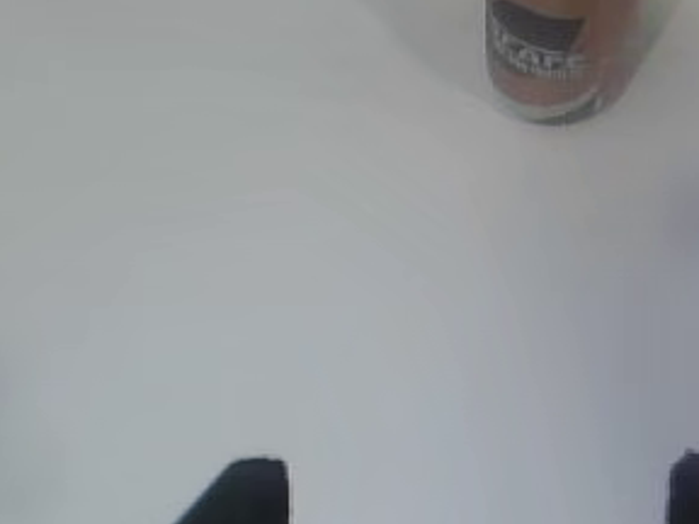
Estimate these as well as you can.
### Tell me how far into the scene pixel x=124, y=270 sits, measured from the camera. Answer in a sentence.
It's about 48.8 cm away.

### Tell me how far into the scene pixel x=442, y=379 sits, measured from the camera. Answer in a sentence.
It's about 45.8 cm away.

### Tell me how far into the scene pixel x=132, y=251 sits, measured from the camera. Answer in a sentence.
It's about 49.0 cm away.

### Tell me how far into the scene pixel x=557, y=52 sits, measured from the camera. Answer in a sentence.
It's about 42.1 cm away.

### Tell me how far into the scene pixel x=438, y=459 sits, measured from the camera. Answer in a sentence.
It's about 44.9 cm away.

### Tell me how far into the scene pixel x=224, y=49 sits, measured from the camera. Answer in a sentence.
It's about 51.4 cm away.

